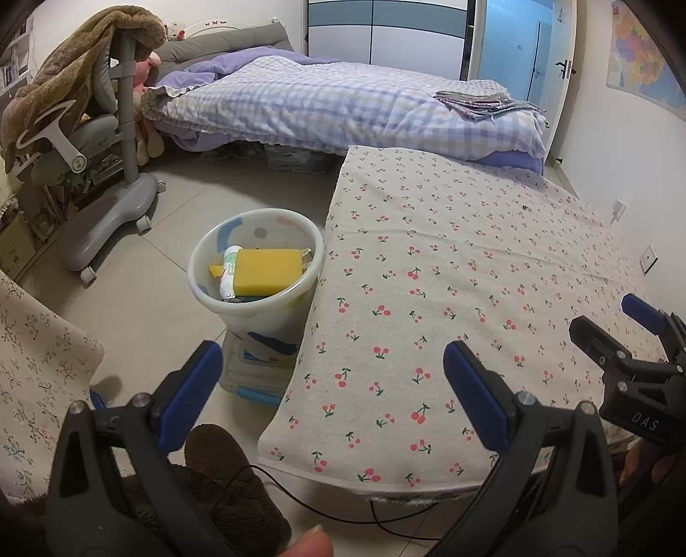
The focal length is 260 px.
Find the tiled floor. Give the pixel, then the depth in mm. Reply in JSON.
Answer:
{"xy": [142, 274], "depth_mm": 690}

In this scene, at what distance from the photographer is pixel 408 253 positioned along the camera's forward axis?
31.2 centimetres

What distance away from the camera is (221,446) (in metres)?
0.358

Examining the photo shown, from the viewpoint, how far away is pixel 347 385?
211 mm

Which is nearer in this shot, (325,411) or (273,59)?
(325,411)

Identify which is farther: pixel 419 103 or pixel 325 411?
pixel 419 103

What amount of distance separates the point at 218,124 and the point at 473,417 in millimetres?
1104

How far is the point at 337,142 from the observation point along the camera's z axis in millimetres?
667

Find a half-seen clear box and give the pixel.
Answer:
[253, 377]

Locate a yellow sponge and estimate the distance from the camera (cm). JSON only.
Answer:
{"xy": [268, 271], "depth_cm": 31.3}

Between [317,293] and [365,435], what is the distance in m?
0.159

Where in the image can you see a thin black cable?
[324,515]

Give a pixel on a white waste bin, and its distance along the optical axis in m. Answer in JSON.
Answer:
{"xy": [202, 274], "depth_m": 0.338}

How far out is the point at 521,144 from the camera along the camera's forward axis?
42.4cm

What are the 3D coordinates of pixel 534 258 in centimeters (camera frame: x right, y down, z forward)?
(30.3, -1.8, 31.2)

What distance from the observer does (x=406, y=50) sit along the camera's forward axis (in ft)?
5.576

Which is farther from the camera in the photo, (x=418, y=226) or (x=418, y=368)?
(x=418, y=226)

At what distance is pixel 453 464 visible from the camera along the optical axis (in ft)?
0.503

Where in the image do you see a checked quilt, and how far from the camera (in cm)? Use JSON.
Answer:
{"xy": [326, 107], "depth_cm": 63.9}

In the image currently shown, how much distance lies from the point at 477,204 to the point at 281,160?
2.910 feet

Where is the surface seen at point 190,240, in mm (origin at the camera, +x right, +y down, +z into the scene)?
(-481, -101, 798)

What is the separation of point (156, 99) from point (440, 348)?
153.5 centimetres

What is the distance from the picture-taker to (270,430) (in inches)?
7.67
